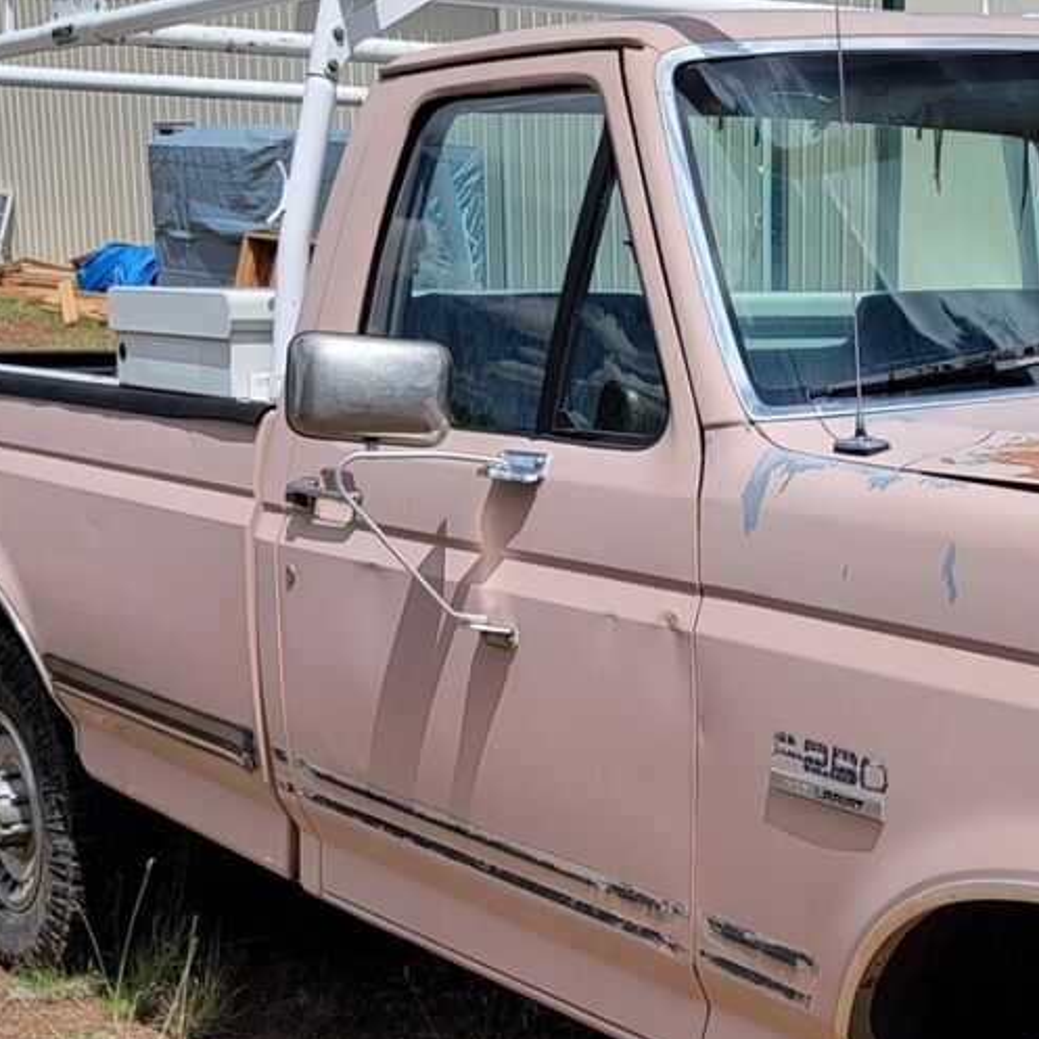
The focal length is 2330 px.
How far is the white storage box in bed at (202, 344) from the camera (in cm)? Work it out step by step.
Endpoints: (109, 330), (273, 330)
Actual span ≈ 32.7 cm
Apparent span = 273 - 109 = 164 px
Distance from the camera = focal length · actual span / apparent span = 2330 · 32.7 / 164 = 464.6 cm
